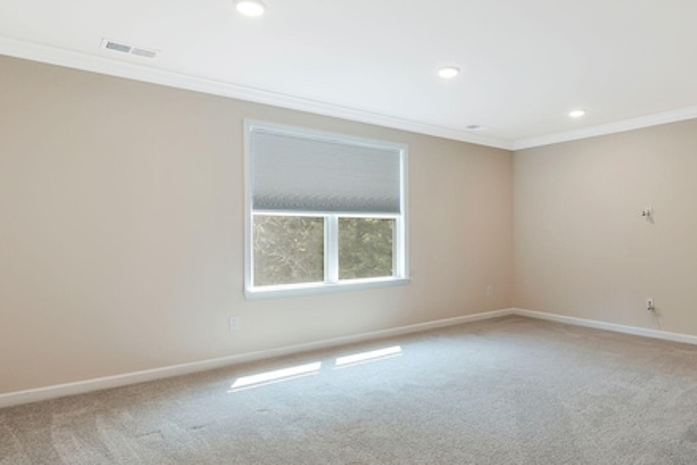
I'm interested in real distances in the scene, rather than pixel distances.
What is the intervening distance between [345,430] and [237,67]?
9.14 feet

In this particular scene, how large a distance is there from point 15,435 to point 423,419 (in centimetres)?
240

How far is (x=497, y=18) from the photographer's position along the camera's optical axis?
9.05 ft

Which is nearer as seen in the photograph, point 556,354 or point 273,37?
point 273,37

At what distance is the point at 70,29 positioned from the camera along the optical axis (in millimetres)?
3163

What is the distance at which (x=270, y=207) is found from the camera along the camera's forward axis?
14.7ft

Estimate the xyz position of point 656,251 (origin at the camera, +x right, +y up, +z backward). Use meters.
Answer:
(3.39, -0.21, -4.81)

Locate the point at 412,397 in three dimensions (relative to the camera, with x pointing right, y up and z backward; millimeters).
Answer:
(464, -1189, -3258)

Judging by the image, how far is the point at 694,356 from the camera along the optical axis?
4041mm

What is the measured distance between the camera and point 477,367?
3930 mm

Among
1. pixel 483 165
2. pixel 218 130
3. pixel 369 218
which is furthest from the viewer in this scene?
pixel 483 165

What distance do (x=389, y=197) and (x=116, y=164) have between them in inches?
108

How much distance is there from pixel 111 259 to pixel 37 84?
1.30m

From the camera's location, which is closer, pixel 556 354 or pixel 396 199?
pixel 556 354

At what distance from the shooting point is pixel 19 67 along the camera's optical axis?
3437 millimetres

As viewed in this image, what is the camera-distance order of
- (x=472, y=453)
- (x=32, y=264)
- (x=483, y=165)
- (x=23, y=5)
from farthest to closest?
1. (x=483, y=165)
2. (x=32, y=264)
3. (x=23, y=5)
4. (x=472, y=453)

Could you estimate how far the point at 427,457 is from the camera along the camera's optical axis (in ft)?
7.72

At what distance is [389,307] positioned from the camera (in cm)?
522

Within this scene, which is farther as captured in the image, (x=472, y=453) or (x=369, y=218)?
(x=369, y=218)

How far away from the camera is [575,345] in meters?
4.57

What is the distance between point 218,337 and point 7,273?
5.08ft

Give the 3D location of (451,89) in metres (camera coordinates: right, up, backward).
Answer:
(0.94, 1.27, -4.14)

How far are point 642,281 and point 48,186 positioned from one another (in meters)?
5.66
